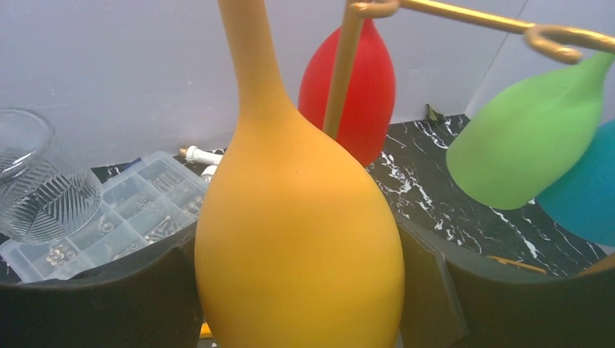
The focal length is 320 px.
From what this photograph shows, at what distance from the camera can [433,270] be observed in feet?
0.269

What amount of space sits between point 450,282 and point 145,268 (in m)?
0.073

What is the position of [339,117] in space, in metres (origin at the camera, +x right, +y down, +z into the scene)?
(0.020, -0.039, 0.202)

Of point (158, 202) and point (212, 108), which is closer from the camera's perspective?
point (158, 202)

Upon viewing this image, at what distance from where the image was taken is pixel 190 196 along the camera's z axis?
400 mm

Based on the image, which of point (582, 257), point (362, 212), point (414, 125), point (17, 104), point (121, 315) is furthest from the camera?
point (414, 125)

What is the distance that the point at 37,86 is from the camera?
1.171 feet

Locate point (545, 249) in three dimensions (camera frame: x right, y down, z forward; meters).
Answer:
(0.350, 0.106, 0.458)

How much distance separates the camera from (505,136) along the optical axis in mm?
229

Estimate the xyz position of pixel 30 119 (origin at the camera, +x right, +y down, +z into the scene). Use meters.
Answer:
(-0.172, -0.035, 0.193)

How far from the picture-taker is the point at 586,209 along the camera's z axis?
0.240 m

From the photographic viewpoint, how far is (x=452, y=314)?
0.238 feet

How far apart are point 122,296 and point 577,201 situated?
30.6cm

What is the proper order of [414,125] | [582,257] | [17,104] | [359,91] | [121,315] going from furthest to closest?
[414,125]
[582,257]
[17,104]
[359,91]
[121,315]

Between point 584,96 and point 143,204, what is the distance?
0.431m

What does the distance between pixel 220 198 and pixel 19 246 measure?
1.243 feet

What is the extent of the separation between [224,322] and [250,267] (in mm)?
21

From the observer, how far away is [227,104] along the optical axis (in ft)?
1.525

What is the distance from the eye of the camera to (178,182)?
0.410 metres

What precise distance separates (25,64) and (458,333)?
18.19 inches

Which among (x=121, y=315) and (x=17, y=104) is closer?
(x=121, y=315)

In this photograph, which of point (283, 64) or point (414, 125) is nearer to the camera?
point (283, 64)

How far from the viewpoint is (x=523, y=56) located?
1.754ft
